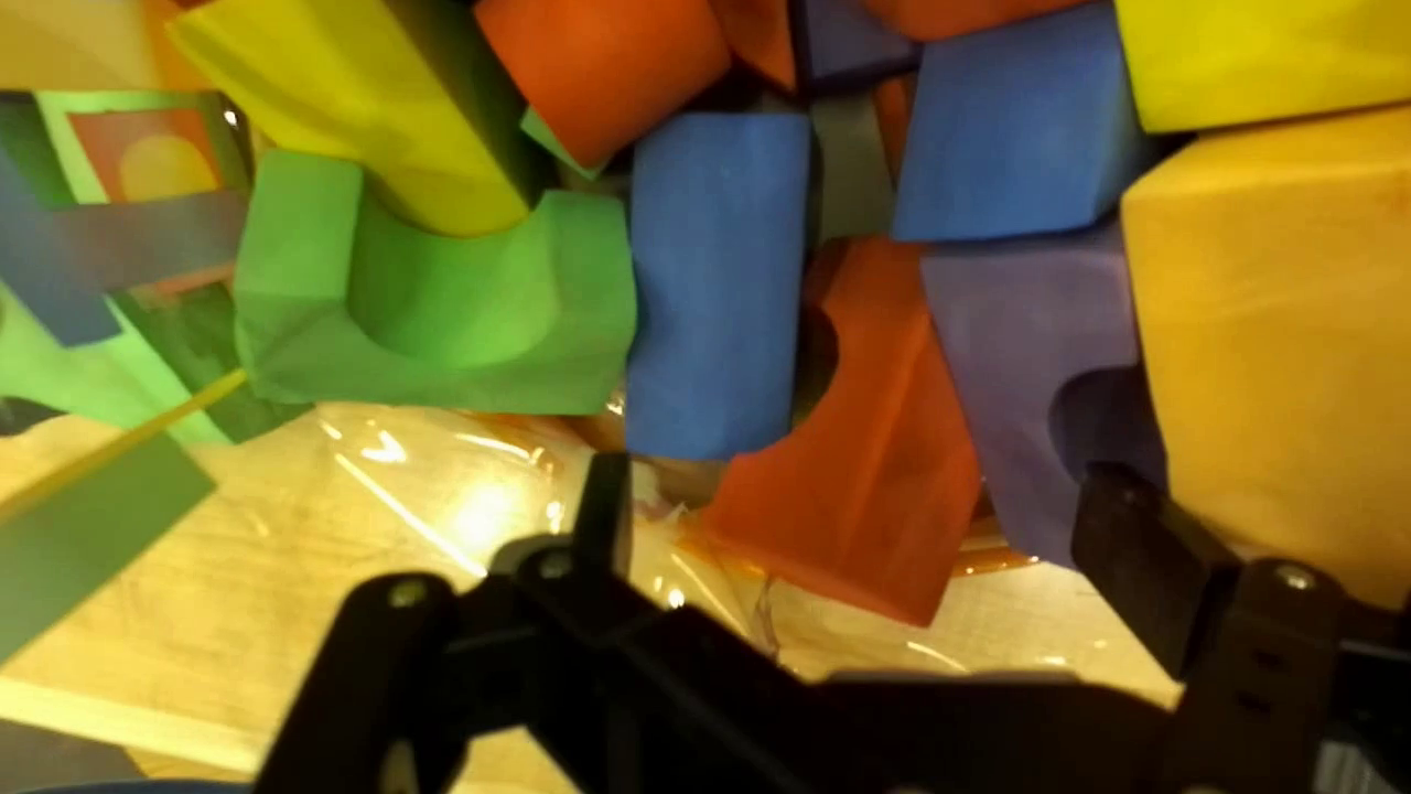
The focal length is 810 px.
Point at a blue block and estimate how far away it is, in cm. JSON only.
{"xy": [717, 287], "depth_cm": 16.1}
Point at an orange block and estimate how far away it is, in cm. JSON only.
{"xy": [882, 473], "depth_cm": 15.9}
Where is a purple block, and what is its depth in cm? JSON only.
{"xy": [1024, 320], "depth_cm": 14.0}
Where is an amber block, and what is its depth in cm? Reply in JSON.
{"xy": [1268, 354], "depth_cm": 11.6}
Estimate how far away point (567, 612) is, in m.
0.103
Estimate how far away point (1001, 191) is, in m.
0.132
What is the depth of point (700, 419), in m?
0.169
